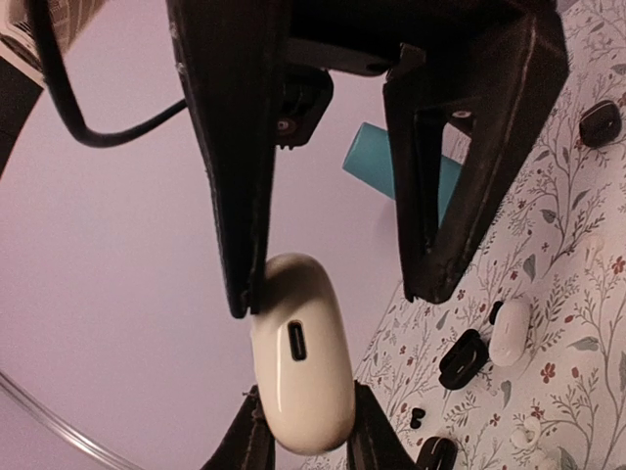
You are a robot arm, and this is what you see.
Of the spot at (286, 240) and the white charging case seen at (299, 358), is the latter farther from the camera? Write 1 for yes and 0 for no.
0
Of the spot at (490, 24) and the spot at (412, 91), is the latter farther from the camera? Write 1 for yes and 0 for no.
1
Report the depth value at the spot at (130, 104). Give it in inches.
24.4
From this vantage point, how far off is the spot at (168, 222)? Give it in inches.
24.3
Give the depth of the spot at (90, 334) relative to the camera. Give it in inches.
23.1
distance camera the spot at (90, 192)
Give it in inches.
23.8
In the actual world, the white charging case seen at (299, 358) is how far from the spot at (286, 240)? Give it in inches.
22.3
